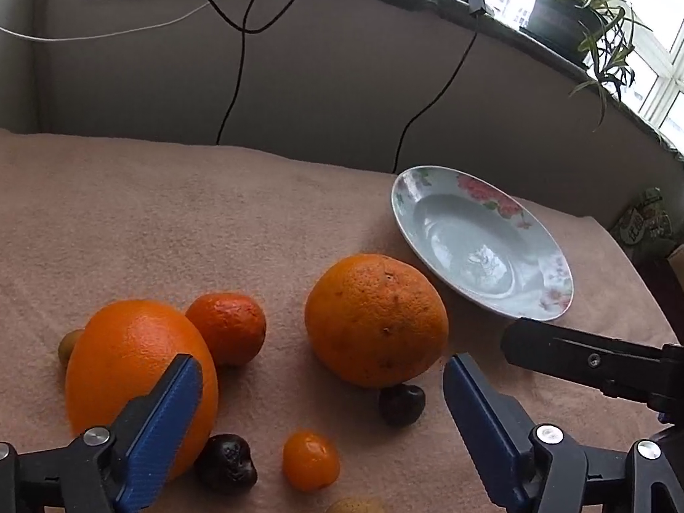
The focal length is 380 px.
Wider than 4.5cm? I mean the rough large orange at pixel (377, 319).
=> Yes.
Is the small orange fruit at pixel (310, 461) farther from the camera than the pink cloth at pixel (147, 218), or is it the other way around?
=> The pink cloth.
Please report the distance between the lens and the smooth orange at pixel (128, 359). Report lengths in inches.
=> Around 4.5in.
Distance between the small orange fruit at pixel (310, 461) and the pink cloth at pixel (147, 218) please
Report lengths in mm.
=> Around 186mm.
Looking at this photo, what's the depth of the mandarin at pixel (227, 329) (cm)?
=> Around 16.5cm.
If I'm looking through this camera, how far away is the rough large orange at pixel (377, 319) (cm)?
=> Around 16.8cm.
